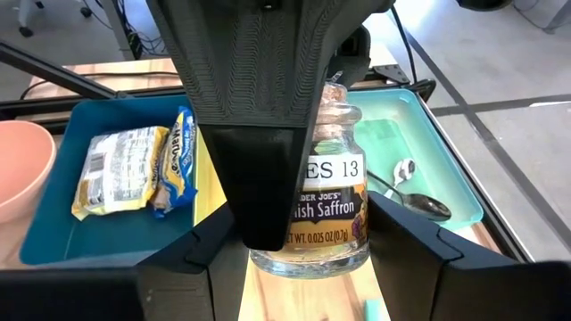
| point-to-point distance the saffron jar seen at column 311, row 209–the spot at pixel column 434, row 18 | 310.4 cm |
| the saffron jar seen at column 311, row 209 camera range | 8.2 cm |
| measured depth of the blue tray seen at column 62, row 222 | 37.1 cm |
